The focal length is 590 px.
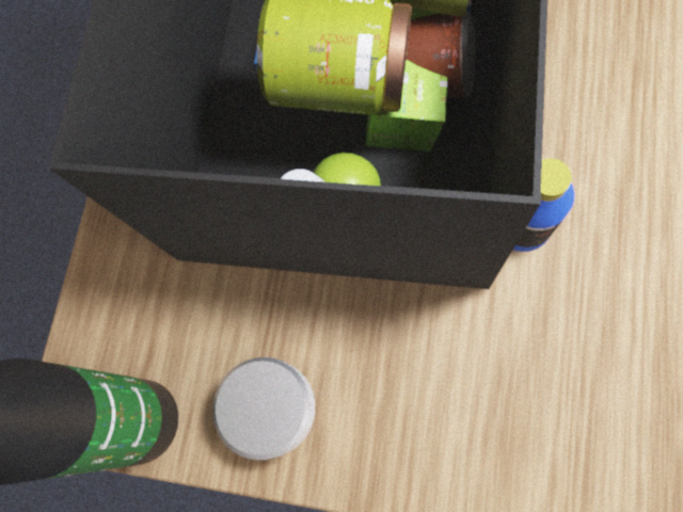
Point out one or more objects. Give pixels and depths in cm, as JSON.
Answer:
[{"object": "can", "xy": [263, 409], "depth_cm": 50.1}, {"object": "jar", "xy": [333, 54], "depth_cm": 43.3}]

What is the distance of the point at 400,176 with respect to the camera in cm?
58.0

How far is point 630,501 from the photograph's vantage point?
48.4cm

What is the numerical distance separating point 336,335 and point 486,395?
14.2 cm

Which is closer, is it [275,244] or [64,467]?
[64,467]

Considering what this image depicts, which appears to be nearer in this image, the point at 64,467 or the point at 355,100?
the point at 64,467

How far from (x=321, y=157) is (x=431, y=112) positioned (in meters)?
0.130

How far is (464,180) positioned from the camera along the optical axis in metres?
0.571

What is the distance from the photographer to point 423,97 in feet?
1.688

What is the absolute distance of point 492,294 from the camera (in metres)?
0.542

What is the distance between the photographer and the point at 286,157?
1.964 ft

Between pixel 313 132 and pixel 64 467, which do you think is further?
pixel 313 132

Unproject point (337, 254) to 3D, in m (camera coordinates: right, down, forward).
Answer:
(-0.003, -0.001, 0.489)

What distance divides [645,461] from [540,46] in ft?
1.147

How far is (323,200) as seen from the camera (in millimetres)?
369

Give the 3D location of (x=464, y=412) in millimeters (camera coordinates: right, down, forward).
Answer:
(107, 136, 517)

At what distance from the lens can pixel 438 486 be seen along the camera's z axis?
0.503 metres

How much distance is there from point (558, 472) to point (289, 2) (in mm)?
432
